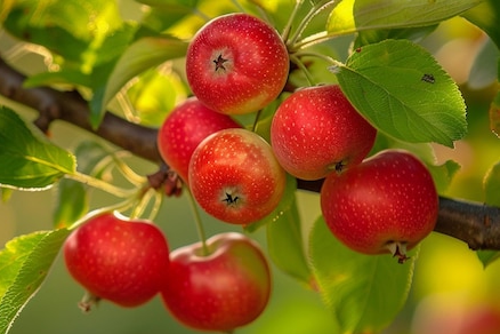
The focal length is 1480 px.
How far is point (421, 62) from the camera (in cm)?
35.6
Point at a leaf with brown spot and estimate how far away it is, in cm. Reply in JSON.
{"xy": [1, 299], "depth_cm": 38.0}
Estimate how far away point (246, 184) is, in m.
0.36
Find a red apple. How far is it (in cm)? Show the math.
Location: (381, 204)
Edge pixels: (322, 214), (437, 193)
Apparent span = √((437 - 322)² + (214 - 193)²) = 117 px
Physical span ≈ 3.0 cm
Depth = focal length · physical span / apparent span = 1480 · 3.0 / 117 = 37.9 cm
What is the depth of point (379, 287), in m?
0.42
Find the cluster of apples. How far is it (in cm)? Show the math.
Location: (252, 184)
Edge pixels: (81, 284), (362, 116)
Apparent span = √((362 - 81)² + (284 - 116)²) = 327 px
Physical span ≈ 8.2 cm
Depth = focal length · physical span / apparent span = 1480 · 8.2 / 327 = 37.1 cm
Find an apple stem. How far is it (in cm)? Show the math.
Location: (199, 224)
Edge pixels: (188, 191), (207, 254)
Apparent span = √((207 - 188)² + (254 - 191)²) = 66 px
Physical span ≈ 1.9 cm
Depth = focal length · physical span / apparent span = 1480 · 1.9 / 66 = 42.6 cm
